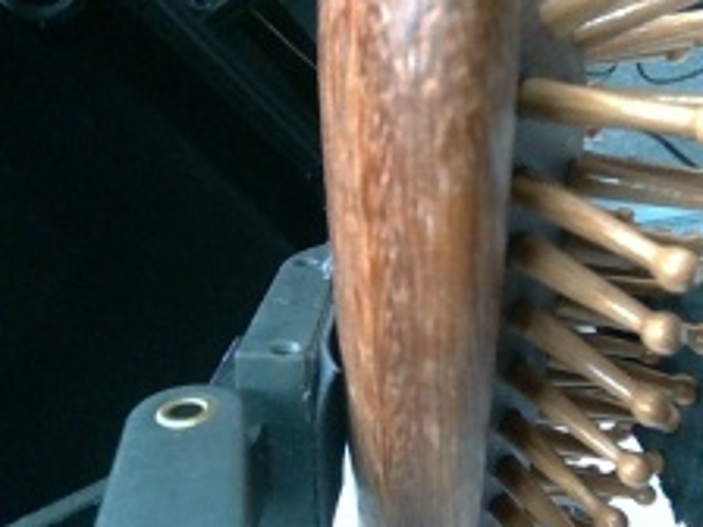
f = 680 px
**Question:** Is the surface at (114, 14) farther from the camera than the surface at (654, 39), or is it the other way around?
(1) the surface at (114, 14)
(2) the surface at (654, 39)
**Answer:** 1

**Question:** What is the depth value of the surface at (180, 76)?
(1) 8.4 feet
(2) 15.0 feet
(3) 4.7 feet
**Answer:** 3

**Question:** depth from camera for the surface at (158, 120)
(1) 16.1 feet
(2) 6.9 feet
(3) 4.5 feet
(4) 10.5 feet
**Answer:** 3

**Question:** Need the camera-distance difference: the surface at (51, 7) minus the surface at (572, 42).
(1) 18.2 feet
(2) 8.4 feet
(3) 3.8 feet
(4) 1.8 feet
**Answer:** 3

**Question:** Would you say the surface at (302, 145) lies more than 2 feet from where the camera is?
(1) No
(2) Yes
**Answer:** 2

